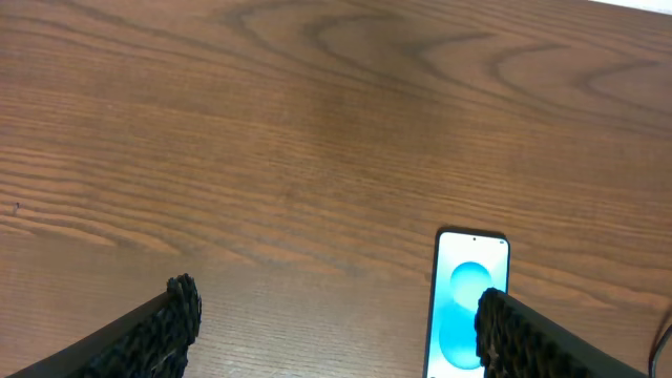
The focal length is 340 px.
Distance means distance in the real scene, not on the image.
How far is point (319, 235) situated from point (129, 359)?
0.274 m

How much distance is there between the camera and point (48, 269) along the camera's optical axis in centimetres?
31.9

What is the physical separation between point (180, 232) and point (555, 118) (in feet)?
1.382

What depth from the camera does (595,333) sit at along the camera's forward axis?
1.144 feet

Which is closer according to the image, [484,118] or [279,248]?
[279,248]

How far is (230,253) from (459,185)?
24.5cm

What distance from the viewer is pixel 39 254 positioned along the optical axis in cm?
32.0

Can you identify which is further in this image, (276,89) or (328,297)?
(276,89)

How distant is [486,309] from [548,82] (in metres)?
0.386

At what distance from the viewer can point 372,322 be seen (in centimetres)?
33.5

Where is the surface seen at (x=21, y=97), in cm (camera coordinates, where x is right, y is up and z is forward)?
(-31.9, 9.3, 34.0)

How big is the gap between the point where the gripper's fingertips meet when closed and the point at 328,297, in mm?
251

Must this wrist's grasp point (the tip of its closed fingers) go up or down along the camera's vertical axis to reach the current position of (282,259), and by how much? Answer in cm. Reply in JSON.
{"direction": "down", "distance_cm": 3.6}

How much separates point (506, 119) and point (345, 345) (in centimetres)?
29.5

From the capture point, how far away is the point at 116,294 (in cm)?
32.0

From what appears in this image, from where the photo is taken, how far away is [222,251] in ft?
1.094

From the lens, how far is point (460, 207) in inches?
14.08

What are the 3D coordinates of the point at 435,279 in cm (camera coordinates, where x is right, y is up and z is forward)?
(9.7, -9.0, 34.0)

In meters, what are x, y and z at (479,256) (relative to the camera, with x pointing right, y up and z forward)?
(0.142, -0.068, 0.344)

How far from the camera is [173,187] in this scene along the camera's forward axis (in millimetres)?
339

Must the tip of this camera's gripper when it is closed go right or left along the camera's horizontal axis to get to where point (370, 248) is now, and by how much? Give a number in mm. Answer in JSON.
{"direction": "right", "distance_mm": 33}

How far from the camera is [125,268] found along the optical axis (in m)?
0.324

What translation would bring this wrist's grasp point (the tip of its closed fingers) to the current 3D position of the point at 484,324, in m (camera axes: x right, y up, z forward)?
(0.043, -0.005, 0.002)

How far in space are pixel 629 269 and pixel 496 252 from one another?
6.06 inches

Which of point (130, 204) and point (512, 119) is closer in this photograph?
point (130, 204)
